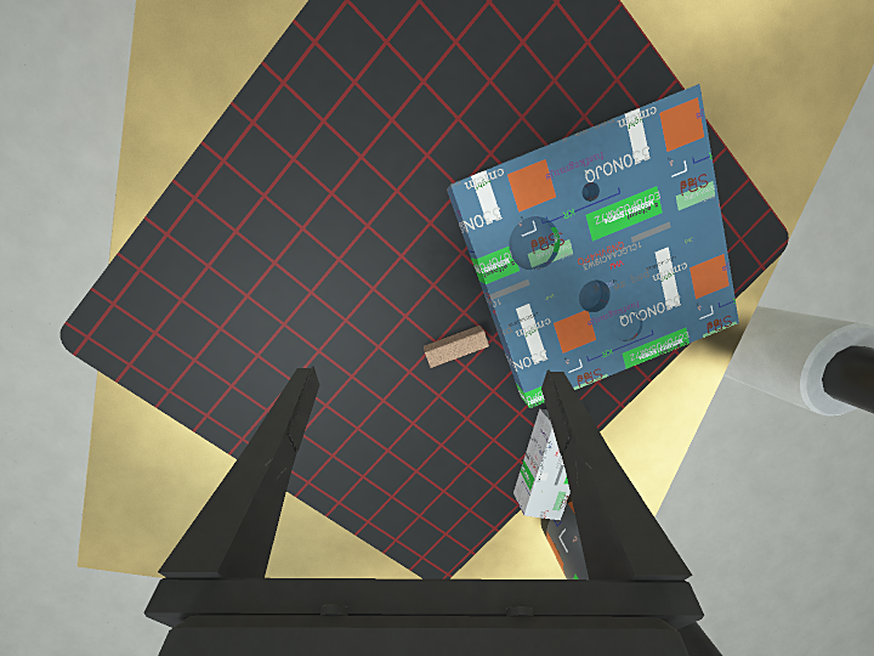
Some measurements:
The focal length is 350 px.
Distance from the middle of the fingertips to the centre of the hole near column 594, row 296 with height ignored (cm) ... 14.1
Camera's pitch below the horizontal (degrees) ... 76
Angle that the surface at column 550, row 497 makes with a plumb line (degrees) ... 90
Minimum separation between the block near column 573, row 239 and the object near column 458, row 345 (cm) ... 1.3
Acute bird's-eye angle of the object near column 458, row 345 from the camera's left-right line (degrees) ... 20
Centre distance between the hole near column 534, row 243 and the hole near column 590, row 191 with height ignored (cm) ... 5.4
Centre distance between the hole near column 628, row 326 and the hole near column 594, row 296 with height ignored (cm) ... 4.0
